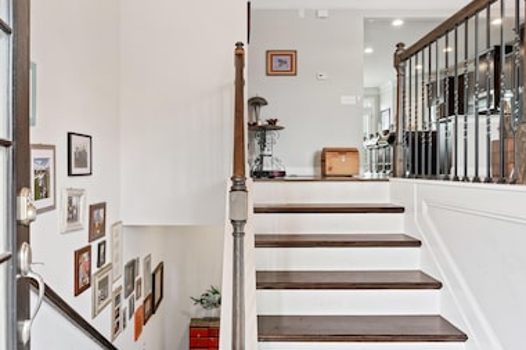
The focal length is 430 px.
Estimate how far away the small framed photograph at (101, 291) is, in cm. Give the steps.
Endpoints: (109, 265), (93, 318)
True size: about 37.4 cm
Size in pixels = sqrt((109 - 93)^2 + (318 - 265)^2) = 55 px
Depth = focal length * true size / size in pixels = 430 * 37.4 / 55 = 292.4 cm
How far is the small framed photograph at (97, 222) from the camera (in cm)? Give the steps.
Endpoints: (98, 203), (97, 240)
True size: about 24.9 cm
Size in pixels = sqrt((98 - 97)^2 + (240 - 203)^2) = 37 px
Depth = focal length * true size / size in pixels = 430 * 24.9 / 37 = 289.4 cm
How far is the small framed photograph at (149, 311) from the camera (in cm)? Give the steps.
Endpoints: (148, 293), (149, 320)
True size: about 27.5 cm
Size in pixels = sqrt((149 - 148)^2 + (320 - 293)^2) = 27 px
Depth = focal length * true size / size in pixels = 430 * 27.5 / 27 = 438.0 cm
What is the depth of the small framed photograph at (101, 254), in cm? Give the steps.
Endpoints: (101, 240), (101, 268)
True size: about 18.5 cm
Size in pixels = 268 - 240 = 28 px
Depth = focal length * true size / size in pixels = 430 * 18.5 / 28 = 284.1 cm
